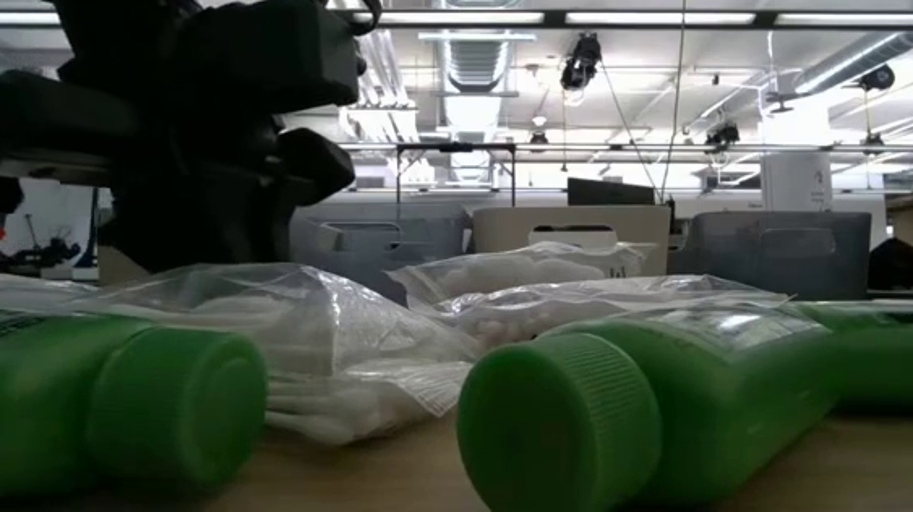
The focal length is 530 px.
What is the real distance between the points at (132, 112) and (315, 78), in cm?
6.1
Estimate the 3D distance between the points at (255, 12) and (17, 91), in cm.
8.4
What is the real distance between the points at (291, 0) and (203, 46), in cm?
3.9
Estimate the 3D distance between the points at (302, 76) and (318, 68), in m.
0.007
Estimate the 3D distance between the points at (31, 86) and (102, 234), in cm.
7.3
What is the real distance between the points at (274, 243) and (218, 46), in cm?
8.3
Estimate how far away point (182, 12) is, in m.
0.22
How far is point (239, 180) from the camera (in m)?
0.20
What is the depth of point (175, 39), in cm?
20.2
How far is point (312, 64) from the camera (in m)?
0.20
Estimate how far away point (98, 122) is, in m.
0.15
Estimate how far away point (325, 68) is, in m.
0.20
